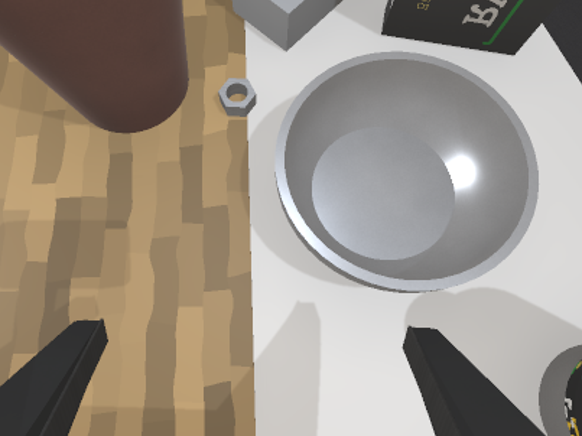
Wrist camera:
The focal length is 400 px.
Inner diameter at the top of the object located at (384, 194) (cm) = 9
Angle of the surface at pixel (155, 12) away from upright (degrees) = 7
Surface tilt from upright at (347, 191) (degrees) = 90
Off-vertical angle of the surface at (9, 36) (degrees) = 8
